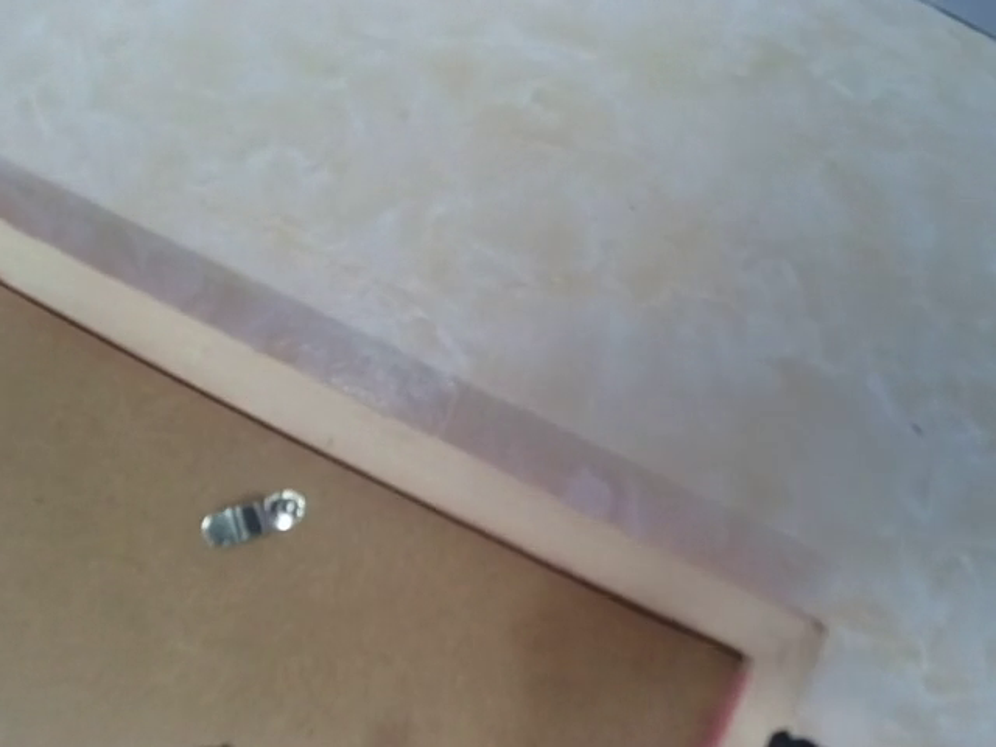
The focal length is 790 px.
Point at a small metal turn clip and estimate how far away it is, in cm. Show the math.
Position in the image: (237, 525)
Opposite edges: (205, 535), (305, 504)
Apparent size = sqrt((305 - 205)^2 + (535 - 504)^2) = 105 px
True size: about 2.5 cm
Distance from the camera = focal length * true size / apparent size = 790 * 2.5 / 105 = 18.8 cm
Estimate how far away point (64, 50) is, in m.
0.218
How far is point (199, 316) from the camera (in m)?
0.201
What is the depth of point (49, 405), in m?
0.186
